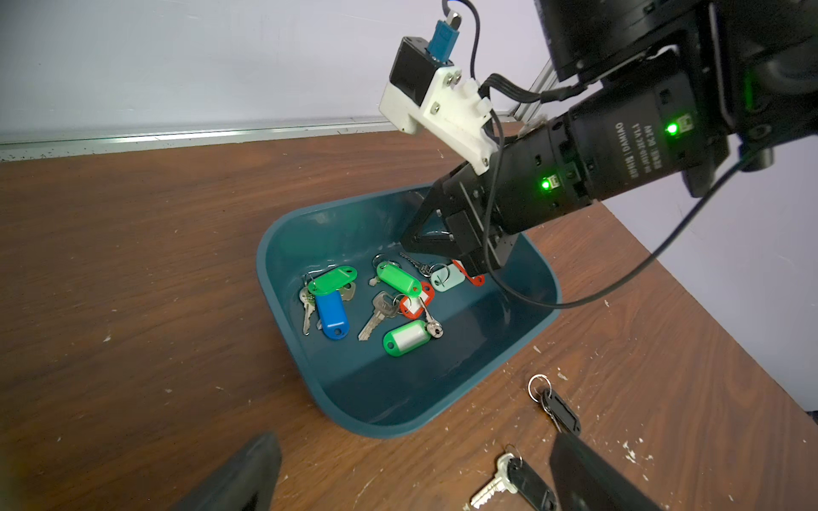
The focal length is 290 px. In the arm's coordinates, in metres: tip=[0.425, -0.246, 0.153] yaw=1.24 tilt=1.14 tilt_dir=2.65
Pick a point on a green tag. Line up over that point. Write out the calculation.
Green tag: at (410, 336)
Where the gripper would land: (344, 474)
Offset right in the image ≈ 0.046 m
Offset up in the image ≈ 0.099 m
Image right, in the arm's axes = (cos(yaw), sin(yaw)) = (cos(1.24), sin(1.24)) = (0.325, 0.946)
Image up, in the arm's axes = (-sin(yaw), cos(yaw)) = (-0.946, 0.325)
Move = offset right × image right + offset up × image up = 0.046 × (0.325, 0.946) + 0.099 × (-0.946, 0.325) = (-0.079, 0.076) m
New position = tip + move = (0.425, -0.246) + (-0.079, 0.076) = (0.346, -0.170) m
Length of the move = √((-0.079)² + 0.076²) = 0.110 m
Lined up before the move (within 0.02 m)? 0.110 ≥ 0.02, so no
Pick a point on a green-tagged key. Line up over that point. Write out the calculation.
Green-tagged key: at (325, 284)
Where the gripper would land: (344, 474)
Offset right in the image ≈ -0.036 m
Offset up in the image ≈ 0.130 m
Image right, in the arm's axes = (cos(yaw), sin(yaw)) = (cos(1.24), sin(1.24)) = (0.325, 0.946)
Image up, in the arm's axes = (-sin(yaw), cos(yaw)) = (-0.946, 0.325)
Move = offset right × image right + offset up × image up = -0.036 × (0.325, 0.946) + 0.130 × (-0.946, 0.325) = (-0.135, 0.008) m
New position = tip + move = (0.425, -0.246) + (-0.135, 0.008) = (0.290, -0.238) m
Length of the move = √((-0.135)² + 0.008²) = 0.135 m
Lined up before the move (within 0.02 m)? 0.135 ≥ 0.02, so no
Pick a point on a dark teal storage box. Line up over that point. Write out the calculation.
Dark teal storage box: at (381, 394)
Where the gripper would land: (344, 474)
Offset right in the image ≈ 0.024 m
Offset up in the image ≈ 0.051 m
Image right, in the arm's axes = (cos(yaw), sin(yaw)) = (cos(1.24), sin(1.24)) = (0.325, 0.946)
Image up, in the arm's axes = (-sin(yaw), cos(yaw)) = (-0.946, 0.325)
Move = offset right × image right + offset up × image up = 0.024 × (0.325, 0.946) + 0.051 × (-0.946, 0.325) = (-0.040, 0.039) m
New position = tip + move = (0.425, -0.246) + (-0.040, 0.039) = (0.385, -0.207) m
Length of the move = √((-0.040)² + 0.039²) = 0.056 m
Lined up before the move (within 0.02 m)? 0.056 ≥ 0.02, so no
